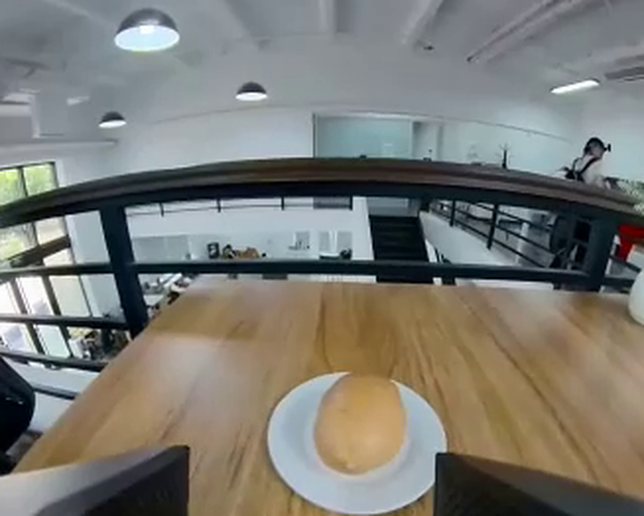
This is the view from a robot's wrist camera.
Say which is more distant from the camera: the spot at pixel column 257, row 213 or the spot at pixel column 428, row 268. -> spot at pixel column 257, row 213
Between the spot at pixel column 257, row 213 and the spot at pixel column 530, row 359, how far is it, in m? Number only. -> 5.67
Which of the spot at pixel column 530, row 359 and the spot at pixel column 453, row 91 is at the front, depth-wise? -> spot at pixel column 530, row 359
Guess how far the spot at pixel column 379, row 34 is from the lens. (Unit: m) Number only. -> 4.65
